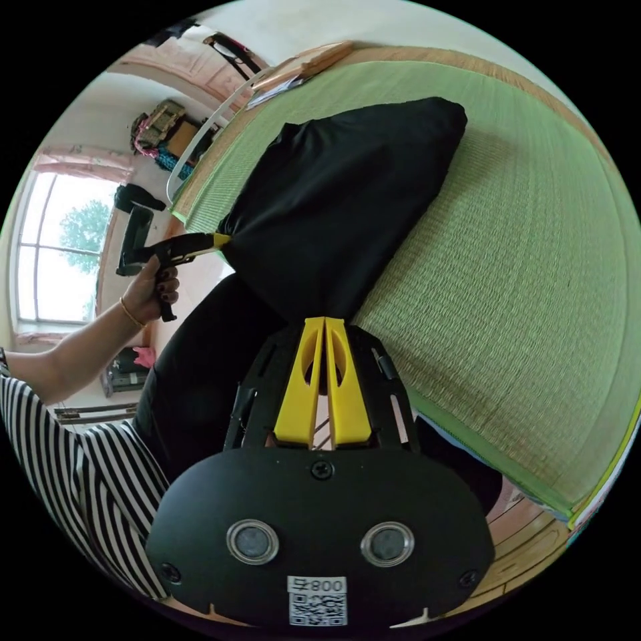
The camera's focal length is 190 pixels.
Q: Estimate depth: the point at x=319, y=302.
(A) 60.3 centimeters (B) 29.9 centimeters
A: (B)
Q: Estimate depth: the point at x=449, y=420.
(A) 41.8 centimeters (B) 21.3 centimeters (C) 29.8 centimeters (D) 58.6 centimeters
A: (B)
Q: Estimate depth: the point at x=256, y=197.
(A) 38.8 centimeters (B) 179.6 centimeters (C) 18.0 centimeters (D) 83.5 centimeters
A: (A)
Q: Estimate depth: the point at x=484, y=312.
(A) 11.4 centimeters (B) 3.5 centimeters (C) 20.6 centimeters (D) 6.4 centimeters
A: (C)
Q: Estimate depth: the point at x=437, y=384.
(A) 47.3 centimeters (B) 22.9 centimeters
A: (B)
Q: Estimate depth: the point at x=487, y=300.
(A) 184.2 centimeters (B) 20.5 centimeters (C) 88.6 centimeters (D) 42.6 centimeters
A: (B)
